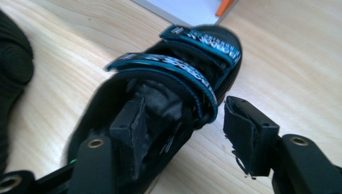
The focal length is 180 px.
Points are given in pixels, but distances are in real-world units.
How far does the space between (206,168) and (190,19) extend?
0.540 feet

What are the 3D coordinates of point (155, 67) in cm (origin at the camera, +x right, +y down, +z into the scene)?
(-0.8, -1.7, 9.7)

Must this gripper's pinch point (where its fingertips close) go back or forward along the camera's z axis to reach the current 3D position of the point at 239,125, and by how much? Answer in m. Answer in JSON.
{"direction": "back", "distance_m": 0.028}

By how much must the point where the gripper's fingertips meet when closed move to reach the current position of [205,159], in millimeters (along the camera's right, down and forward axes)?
(23, 48, 46)

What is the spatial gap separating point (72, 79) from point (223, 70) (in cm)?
15.2

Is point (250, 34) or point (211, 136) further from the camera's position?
point (250, 34)

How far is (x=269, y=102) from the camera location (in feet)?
0.599

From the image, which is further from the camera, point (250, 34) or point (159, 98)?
point (250, 34)

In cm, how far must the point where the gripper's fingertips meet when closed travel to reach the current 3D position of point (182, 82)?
2.4

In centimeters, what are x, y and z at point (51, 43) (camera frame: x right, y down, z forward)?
(-13.6, -6.2, 20.0)

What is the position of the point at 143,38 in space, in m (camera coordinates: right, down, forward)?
(-0.031, -0.070, 0.207)

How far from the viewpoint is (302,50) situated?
0.692 ft

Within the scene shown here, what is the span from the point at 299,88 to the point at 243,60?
0.067 meters

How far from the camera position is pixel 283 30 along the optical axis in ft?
0.728

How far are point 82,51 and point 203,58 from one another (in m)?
0.143

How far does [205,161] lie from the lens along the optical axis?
0.517ft

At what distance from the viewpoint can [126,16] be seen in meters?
0.219

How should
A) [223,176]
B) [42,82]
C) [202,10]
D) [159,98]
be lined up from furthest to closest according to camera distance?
[202,10] > [42,82] > [223,176] > [159,98]

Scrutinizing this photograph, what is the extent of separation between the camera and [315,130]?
17.3 centimetres

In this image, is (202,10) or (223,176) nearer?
(223,176)

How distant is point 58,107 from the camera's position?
17.1 centimetres

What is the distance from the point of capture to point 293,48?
21.1 cm

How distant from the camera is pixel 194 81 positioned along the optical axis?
9.4 cm

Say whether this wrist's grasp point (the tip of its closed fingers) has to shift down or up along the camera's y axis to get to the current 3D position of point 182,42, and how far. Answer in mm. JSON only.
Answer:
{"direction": "up", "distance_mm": 49}

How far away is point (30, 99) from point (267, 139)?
0.678 ft

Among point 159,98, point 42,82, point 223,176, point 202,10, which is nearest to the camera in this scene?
point 159,98

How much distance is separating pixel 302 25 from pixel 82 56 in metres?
0.276
